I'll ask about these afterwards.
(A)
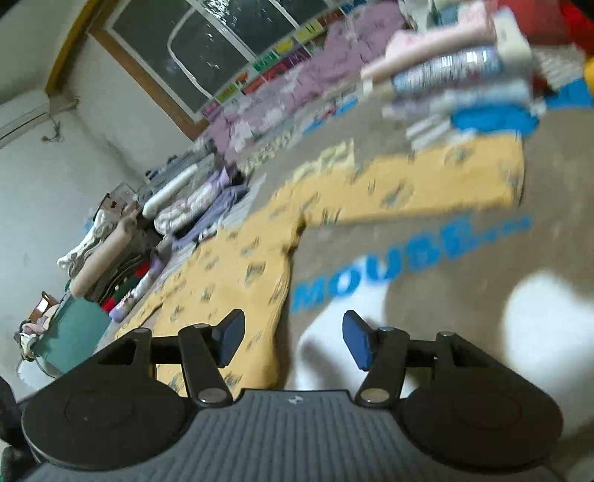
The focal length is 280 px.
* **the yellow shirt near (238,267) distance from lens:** 13.2 inches
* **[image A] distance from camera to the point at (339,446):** 1.6 inches
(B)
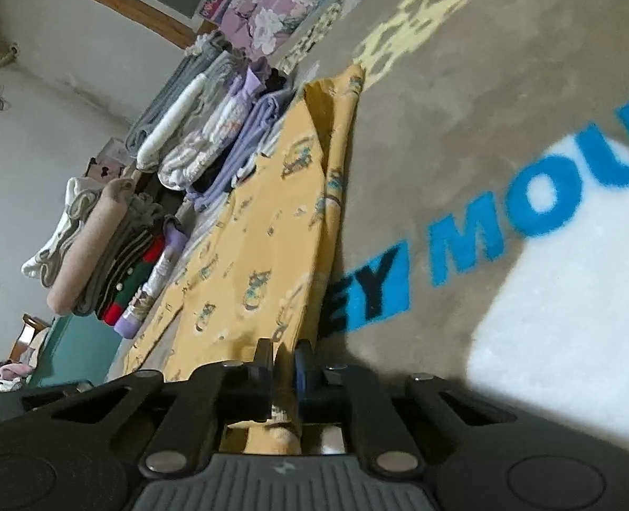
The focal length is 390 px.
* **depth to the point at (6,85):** 68.6 inches
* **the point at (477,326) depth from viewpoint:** 4.3 inches
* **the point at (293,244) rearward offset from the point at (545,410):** 5.8 inches
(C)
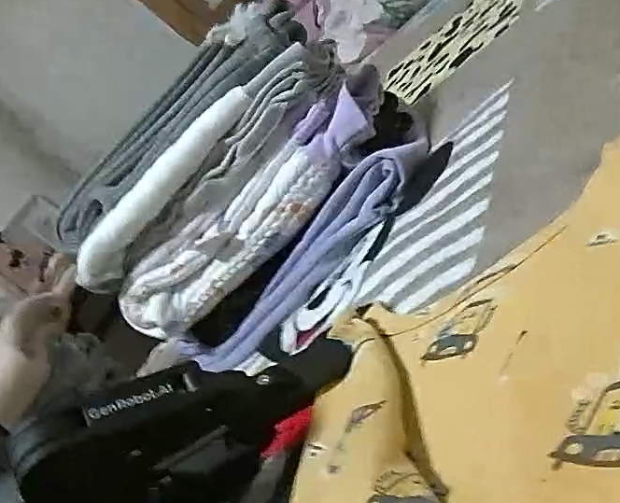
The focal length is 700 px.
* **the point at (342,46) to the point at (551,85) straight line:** 41.6 inches
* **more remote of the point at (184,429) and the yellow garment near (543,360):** the point at (184,429)
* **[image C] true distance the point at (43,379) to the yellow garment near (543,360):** 16.4 inches
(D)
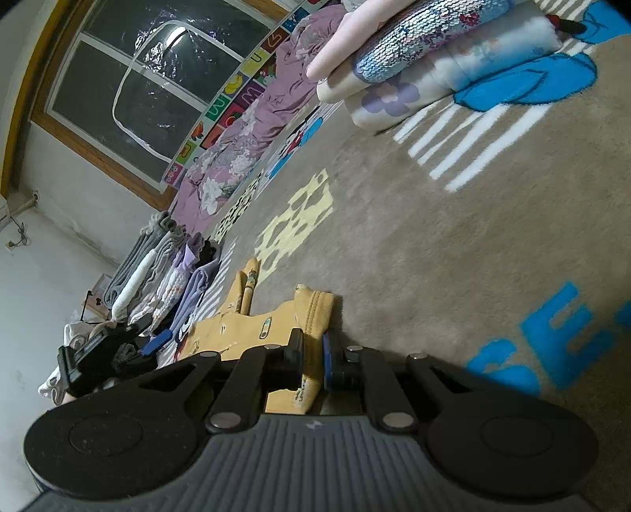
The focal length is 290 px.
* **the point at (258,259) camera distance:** 13.9 inches
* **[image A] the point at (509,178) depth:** 5.7 inches
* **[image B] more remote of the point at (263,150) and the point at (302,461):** the point at (263,150)
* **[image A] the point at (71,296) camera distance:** 41.9 inches
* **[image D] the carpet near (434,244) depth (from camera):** 5.1 inches
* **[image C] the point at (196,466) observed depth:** 11.5 inches
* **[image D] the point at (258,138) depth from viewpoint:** 48.8 inches
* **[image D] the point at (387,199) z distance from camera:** 7.3 inches
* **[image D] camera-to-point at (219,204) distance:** 53.9 inches
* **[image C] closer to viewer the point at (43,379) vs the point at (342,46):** the point at (43,379)
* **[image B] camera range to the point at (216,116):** 22.3 inches
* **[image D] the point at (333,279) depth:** 7.3 inches
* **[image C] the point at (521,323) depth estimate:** 8.4 inches
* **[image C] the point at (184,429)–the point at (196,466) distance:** 1.6 inches
